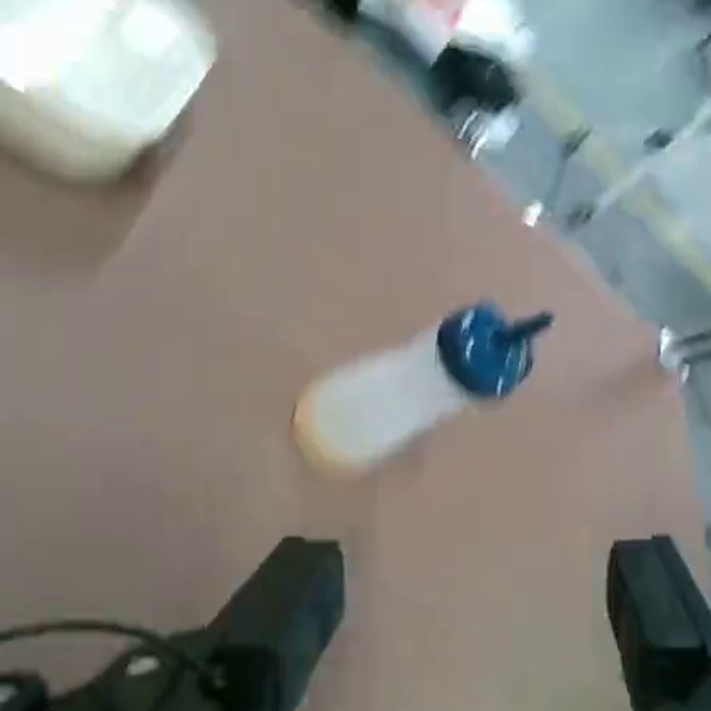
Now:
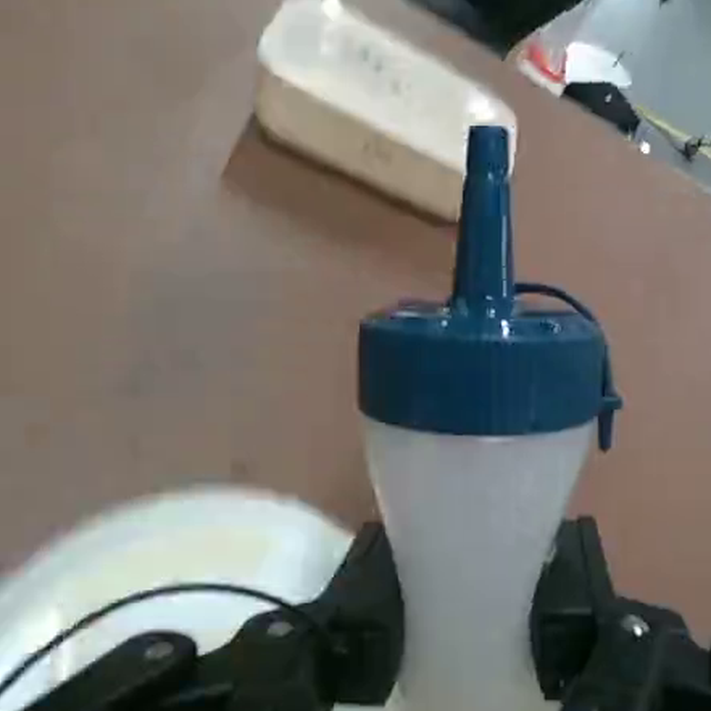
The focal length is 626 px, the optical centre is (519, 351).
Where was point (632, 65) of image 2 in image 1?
[541, 35]
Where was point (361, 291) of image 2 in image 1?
out of view
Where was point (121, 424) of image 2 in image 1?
out of view
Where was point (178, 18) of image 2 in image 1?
out of view
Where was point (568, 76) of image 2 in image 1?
[462, 22]
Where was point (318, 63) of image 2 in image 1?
out of view
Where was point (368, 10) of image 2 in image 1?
out of view
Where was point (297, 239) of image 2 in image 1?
out of view
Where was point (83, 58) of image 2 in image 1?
out of view
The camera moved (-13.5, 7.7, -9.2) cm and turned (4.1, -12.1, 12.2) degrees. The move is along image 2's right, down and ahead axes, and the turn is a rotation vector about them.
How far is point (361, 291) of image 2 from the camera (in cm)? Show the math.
Same point in image 1: out of view, so can't triangulate
Depth by eye ~ 42.8 cm
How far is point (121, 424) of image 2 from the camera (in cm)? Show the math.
Same point in image 1: out of view, so can't triangulate
Depth by eye ~ 30.3 cm
